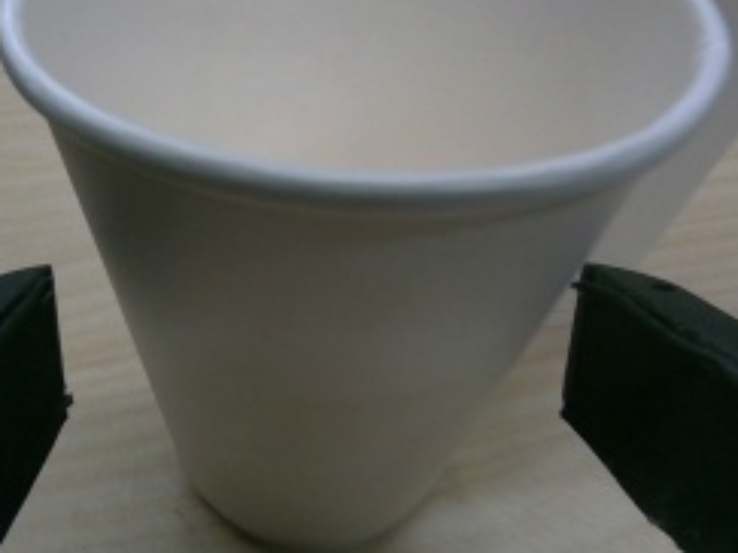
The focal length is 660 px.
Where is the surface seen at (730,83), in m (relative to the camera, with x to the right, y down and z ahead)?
(0.066, -0.036, 0.132)

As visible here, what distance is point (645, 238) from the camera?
0.175 meters

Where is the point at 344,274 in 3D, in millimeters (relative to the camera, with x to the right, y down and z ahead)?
(-3, 0, 68)

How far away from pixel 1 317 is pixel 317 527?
7.7 centimetres

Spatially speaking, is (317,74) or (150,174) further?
(317,74)

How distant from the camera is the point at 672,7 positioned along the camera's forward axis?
0.314ft

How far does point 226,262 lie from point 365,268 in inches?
0.59

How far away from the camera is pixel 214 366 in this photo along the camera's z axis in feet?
0.290

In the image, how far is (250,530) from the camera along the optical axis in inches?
5.44

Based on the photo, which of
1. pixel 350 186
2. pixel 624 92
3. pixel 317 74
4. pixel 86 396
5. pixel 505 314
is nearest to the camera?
pixel 350 186

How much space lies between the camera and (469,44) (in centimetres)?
12.8

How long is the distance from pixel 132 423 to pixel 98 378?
0.056 ft

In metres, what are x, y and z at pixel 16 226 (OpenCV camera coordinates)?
(-0.114, -0.016, 0.198)

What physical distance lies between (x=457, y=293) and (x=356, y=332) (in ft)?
0.040

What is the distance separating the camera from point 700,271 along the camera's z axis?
218mm

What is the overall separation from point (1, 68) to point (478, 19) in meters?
0.234

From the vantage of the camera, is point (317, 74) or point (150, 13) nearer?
point (150, 13)

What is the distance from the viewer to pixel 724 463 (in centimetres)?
7.7

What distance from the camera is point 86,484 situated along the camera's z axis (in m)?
0.143

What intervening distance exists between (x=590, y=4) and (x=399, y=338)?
0.221 feet

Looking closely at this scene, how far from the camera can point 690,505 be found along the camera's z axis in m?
0.081

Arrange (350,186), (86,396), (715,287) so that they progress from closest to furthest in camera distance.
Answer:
(350,186) → (86,396) → (715,287)
